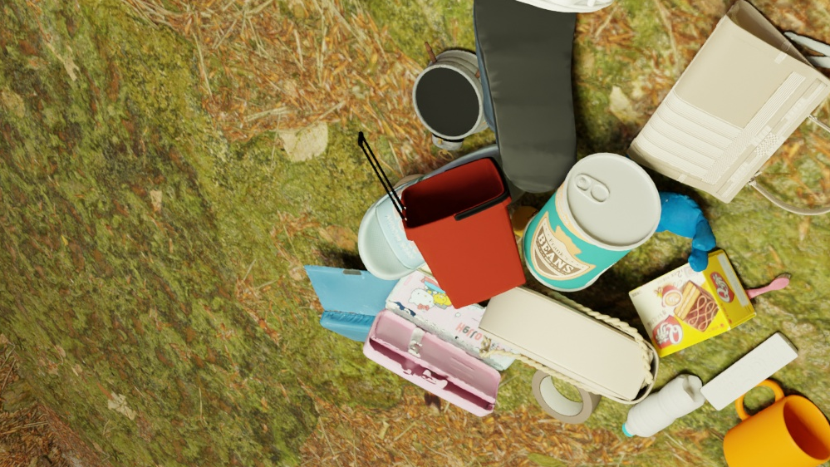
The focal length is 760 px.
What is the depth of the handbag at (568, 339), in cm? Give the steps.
Edge pixels: (485, 306), (655, 376)
True size across the line of sight ≈ 21.5 cm
Size in pixels = √((655 − 485)² + (376 − 306)²) = 184 px
Depth = focal length × true size ÷ size in pixels = 760 × 21.5 ÷ 184 = 88.8 cm
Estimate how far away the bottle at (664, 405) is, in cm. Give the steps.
Edge pixels: (623, 431), (702, 383)
True size across the line of sight ≈ 11.7 cm
Size in pixels = √((702 − 623)² + (431 − 383)²) = 92 px
Depth = focal length × true size ÷ size in pixels = 760 × 11.7 ÷ 92 = 96.7 cm
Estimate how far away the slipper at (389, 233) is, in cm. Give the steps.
Edge pixels: (483, 146), (395, 280)
True size across the line of sight ≈ 19.6 cm
Size in pixels = √((483 − 395)² + (280 − 146)²) = 160 px
Depth = focal length × true size ÷ size in pixels = 760 × 19.6 ÷ 160 = 93.1 cm
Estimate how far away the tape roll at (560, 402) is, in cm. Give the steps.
Edge pixels: (532, 381), (595, 408)
True size across the line of sight ≈ 9.5 cm
Size in pixels = √((595 − 532)² + (408 − 381)²) = 69 px
Depth = focal length × true size ÷ size in pixels = 760 × 9.5 ÷ 69 = 104.6 cm
